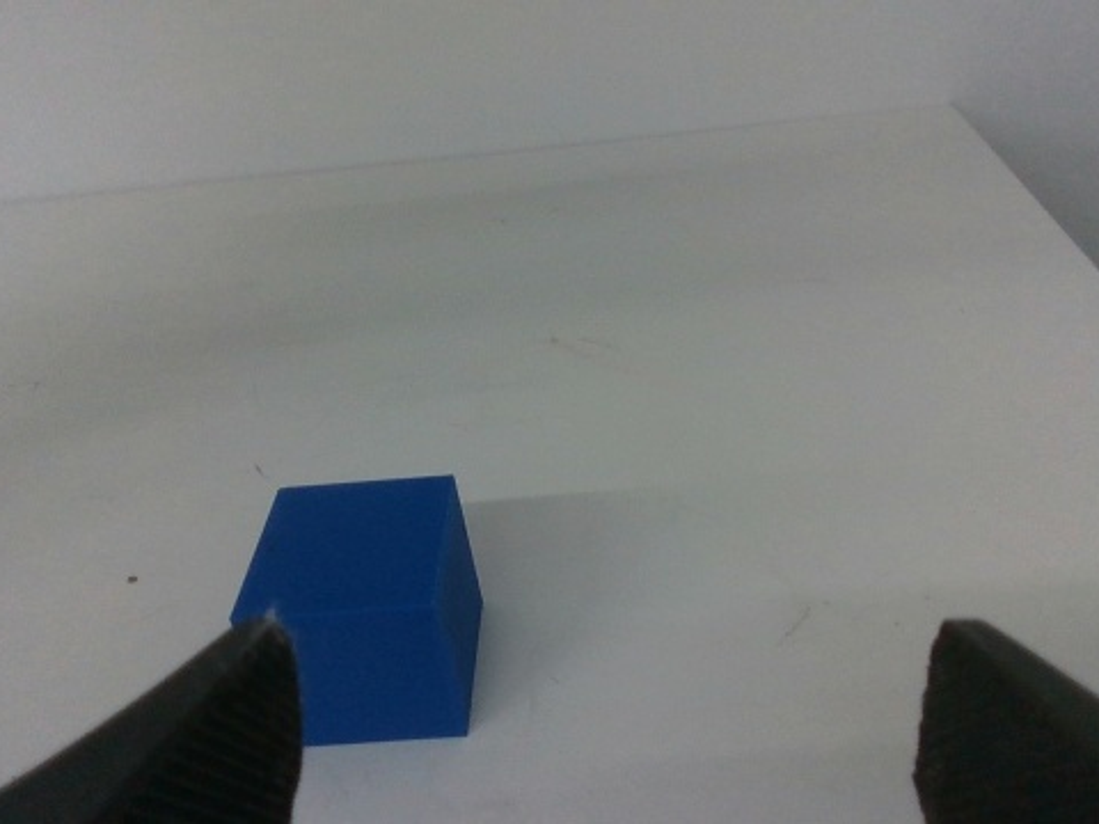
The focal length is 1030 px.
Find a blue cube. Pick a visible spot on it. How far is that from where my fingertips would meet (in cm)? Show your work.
Where the fingertips would meet: at (607, 696), depth: about 11.9 cm
Blue cube: at (362, 573), depth: about 25.9 cm
Forward = object depth - fingertip depth = 25.9 - 11.9 = 14.0 cm
Right of the fingertips: about -5.2 cm
Down from the fingertips: about 0.7 cm
Total distance = sqrt(forward^2 + right^2 + down^2) = sqrt(14.0^2 + (-5.2)^2 + 0.7^2) = 15.0 cm
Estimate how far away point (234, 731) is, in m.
0.097
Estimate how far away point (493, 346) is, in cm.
44.5
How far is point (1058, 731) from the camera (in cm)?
9.0
